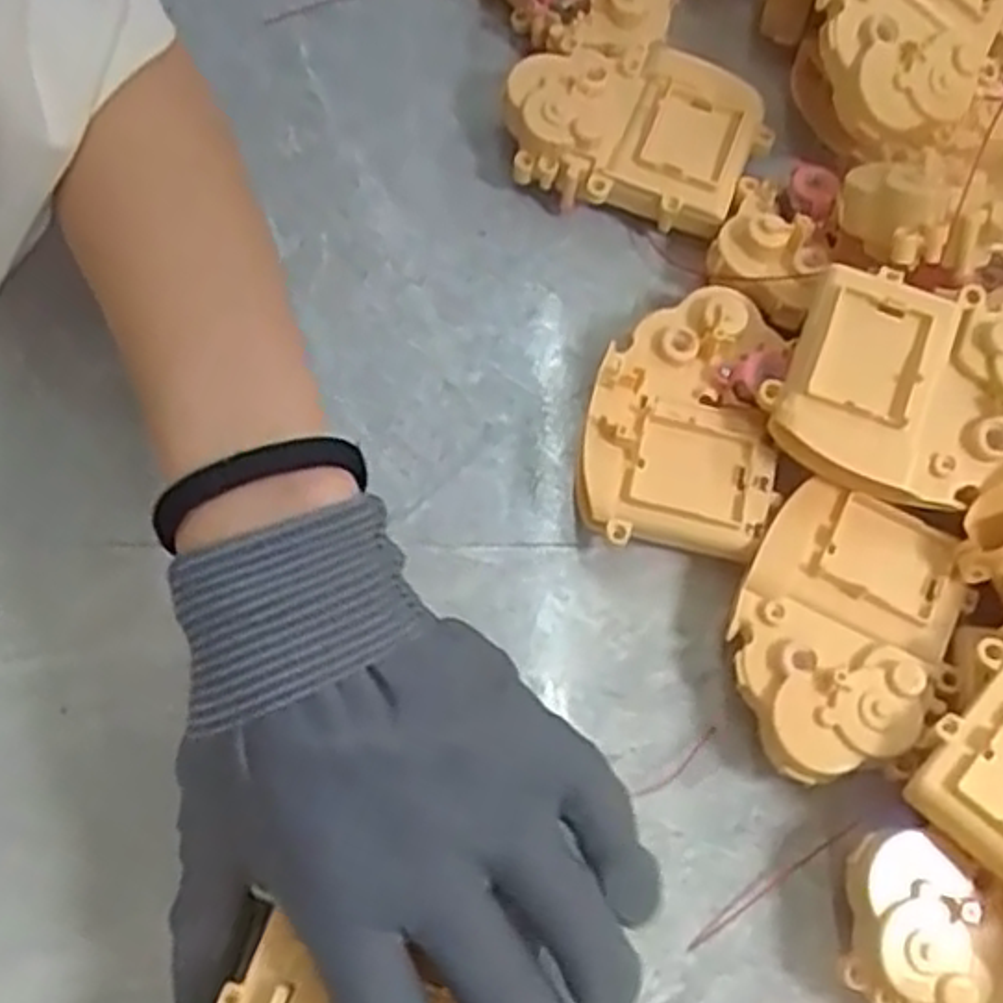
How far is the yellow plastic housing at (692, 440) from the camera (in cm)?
39.1
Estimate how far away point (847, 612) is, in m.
0.345
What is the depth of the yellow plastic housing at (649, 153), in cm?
44.2
